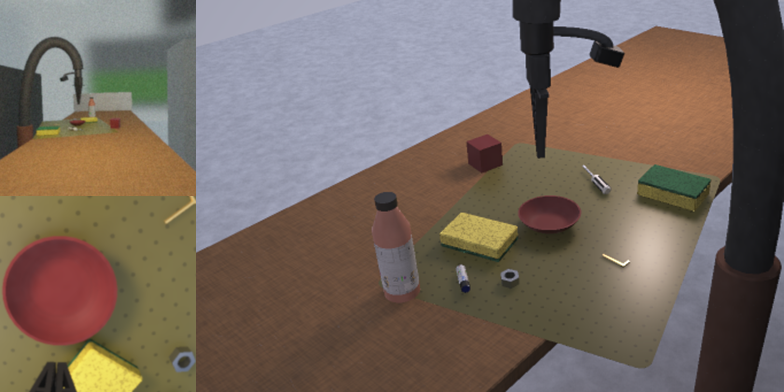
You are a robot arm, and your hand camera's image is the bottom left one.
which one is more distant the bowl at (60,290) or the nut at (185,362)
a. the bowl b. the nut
b
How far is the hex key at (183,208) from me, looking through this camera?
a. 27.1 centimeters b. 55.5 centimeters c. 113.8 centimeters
a
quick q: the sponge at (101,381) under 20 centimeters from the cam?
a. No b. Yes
a
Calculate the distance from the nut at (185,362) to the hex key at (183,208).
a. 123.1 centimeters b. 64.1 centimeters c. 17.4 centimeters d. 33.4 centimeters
c
